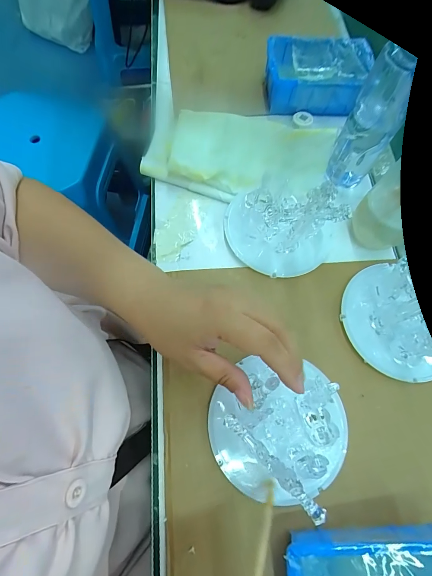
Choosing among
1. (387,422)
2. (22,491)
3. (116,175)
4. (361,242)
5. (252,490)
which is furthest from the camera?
(116,175)

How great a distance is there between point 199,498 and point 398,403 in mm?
215

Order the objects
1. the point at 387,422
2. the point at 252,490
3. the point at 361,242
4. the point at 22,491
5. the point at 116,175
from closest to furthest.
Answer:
the point at 22,491 < the point at 252,490 < the point at 387,422 < the point at 361,242 < the point at 116,175

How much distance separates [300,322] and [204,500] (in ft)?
0.629

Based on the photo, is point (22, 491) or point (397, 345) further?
point (397, 345)

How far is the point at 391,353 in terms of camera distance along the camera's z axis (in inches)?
12.60

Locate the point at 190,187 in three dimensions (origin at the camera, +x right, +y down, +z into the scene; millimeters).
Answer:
(-33, -128, 391)

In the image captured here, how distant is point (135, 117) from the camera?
40.78 inches

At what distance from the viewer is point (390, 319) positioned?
1.064 ft

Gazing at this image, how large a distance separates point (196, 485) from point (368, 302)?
0.254m

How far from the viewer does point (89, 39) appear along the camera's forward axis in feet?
5.312

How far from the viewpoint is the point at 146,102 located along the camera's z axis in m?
1.053

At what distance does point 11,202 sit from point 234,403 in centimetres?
27.0

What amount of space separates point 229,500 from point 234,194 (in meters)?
0.329

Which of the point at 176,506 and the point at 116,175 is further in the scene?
the point at 116,175

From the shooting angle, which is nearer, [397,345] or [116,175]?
[397,345]

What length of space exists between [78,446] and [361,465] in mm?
254

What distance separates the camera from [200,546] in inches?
10.33

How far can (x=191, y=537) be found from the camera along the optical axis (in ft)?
0.869

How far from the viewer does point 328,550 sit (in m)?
0.220

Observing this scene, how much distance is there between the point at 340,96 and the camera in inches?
16.88

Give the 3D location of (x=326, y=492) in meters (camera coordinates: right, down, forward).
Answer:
(0.100, 0.185, 0.278)

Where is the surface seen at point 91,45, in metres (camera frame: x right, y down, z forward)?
(-0.673, -1.311, 1.656)
